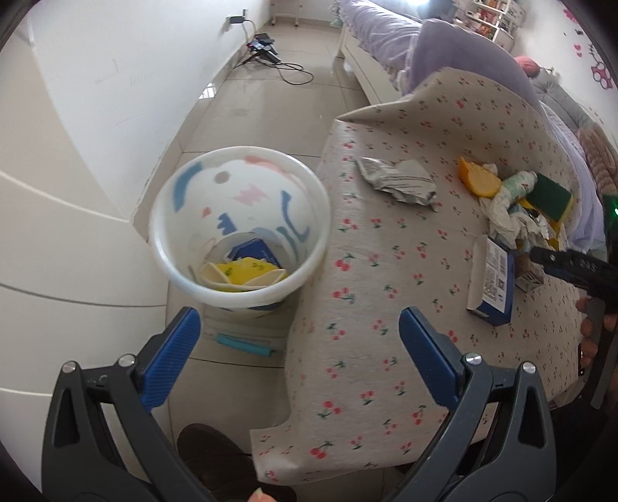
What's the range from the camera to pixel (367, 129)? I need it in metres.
0.294
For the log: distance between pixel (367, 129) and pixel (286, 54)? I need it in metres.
1.440
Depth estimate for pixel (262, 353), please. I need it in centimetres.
32.8
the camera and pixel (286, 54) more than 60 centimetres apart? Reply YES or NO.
YES.
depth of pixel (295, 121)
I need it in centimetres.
80.0
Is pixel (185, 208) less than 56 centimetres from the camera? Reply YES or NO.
YES.
